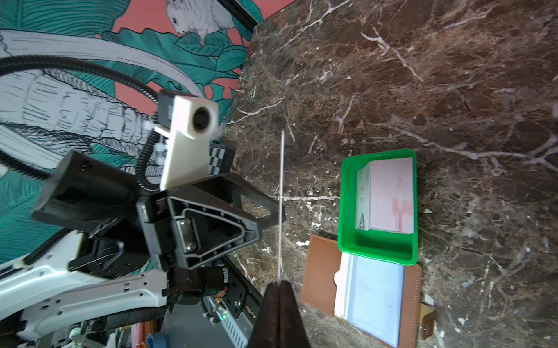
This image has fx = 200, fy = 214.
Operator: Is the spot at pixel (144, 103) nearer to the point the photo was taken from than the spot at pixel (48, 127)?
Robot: no
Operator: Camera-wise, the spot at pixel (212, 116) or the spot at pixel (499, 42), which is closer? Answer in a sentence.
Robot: The spot at pixel (212, 116) is in front.
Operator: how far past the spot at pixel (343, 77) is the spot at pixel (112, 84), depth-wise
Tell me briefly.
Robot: About 14.4 cm.
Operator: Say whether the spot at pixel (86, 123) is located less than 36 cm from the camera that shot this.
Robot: no
